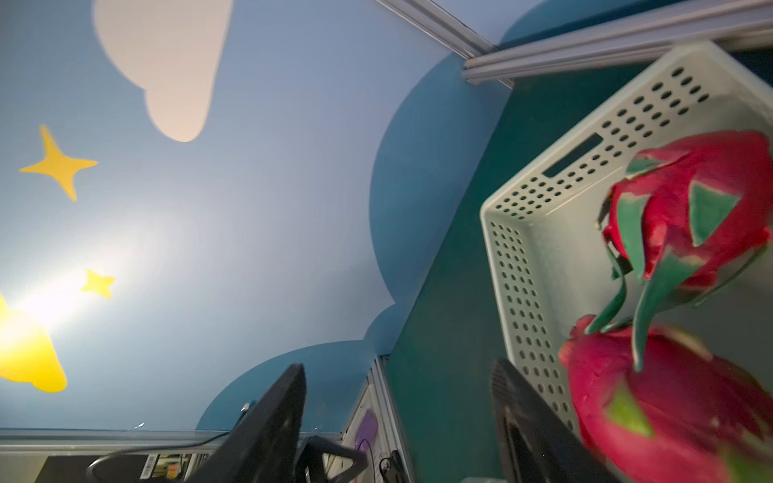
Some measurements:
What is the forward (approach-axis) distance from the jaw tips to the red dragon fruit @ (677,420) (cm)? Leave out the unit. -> 3.8
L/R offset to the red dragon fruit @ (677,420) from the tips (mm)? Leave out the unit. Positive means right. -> +170
